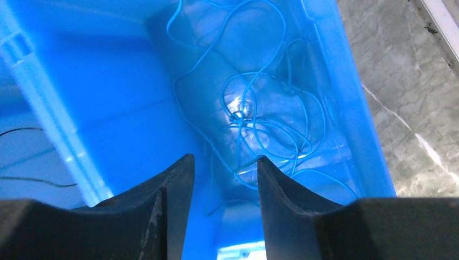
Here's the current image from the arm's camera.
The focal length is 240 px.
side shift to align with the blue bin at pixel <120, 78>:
7.9 centimeters left
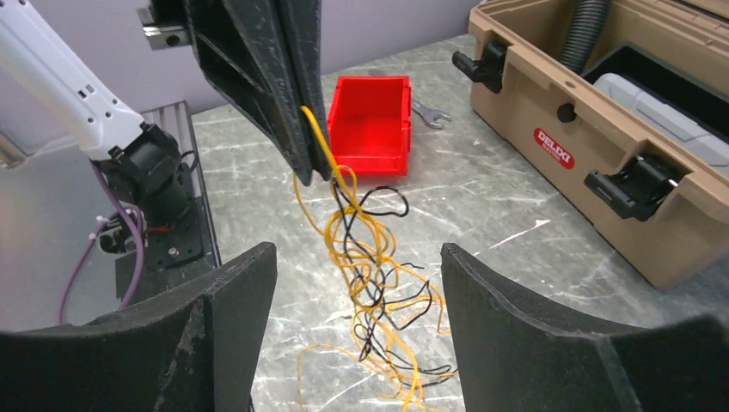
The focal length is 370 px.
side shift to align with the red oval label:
25.7 centimeters right
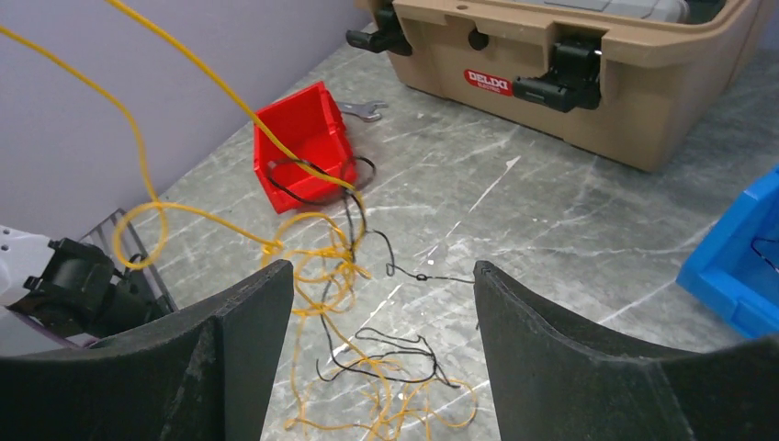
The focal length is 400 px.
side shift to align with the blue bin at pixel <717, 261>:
24.5 centimeters right
